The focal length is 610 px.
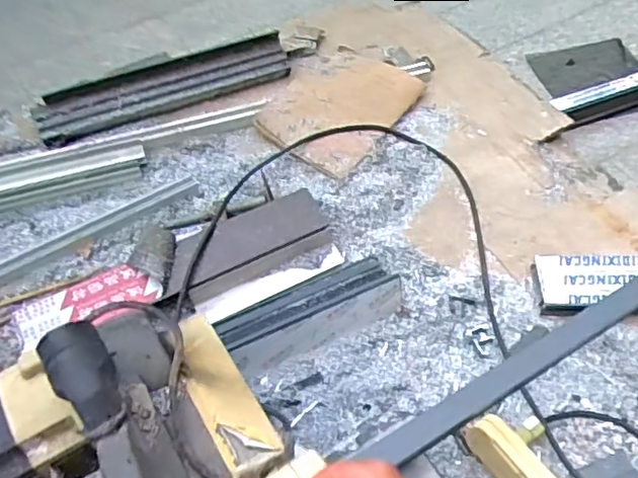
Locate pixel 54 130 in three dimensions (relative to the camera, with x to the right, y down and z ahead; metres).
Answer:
(-0.442, -0.182, 1.011)

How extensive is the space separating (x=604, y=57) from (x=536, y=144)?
1467 mm

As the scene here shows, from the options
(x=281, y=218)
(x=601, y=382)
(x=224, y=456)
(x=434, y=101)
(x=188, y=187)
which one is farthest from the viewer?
(x=434, y=101)

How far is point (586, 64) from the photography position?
2.174m

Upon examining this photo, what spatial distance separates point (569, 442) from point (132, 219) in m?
0.665

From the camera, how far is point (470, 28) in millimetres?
2216

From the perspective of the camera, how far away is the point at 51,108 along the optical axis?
101.2 cm

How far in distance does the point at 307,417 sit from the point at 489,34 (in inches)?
74.73

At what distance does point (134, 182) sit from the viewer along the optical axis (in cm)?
96.4

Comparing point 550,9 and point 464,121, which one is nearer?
point 464,121

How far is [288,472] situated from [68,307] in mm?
505

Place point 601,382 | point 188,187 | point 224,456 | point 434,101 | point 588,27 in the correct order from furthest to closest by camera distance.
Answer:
point 588,27 → point 434,101 → point 188,187 → point 601,382 → point 224,456

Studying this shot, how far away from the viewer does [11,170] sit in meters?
0.983

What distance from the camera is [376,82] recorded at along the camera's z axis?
1044 mm

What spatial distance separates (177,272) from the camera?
0.796 meters

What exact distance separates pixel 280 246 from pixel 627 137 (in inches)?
61.88

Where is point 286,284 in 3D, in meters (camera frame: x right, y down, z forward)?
(-0.046, 0.063, 0.840)

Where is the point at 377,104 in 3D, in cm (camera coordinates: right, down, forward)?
(9.9, -22.8, 102.8)

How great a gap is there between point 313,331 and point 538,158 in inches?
18.57

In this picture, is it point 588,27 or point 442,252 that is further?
point 588,27

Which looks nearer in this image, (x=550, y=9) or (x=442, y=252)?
(x=442, y=252)

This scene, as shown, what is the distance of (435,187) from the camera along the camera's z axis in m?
0.944

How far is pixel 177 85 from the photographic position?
1.056m
